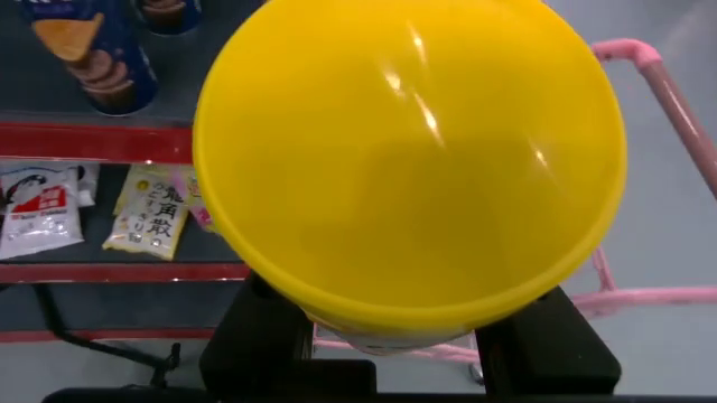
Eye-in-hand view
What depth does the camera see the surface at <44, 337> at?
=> 1.011 m
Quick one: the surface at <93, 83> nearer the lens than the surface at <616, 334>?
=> Yes
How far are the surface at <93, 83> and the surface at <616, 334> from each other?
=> 1.634 m
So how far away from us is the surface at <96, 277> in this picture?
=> 0.716 m
